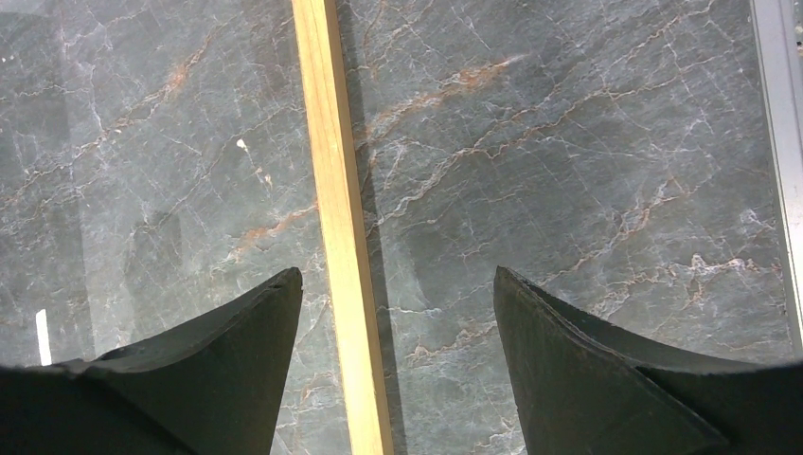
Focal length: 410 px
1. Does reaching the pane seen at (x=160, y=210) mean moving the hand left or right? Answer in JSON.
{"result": "left"}
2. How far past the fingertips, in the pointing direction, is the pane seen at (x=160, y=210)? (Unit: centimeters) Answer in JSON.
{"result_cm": 7.6}
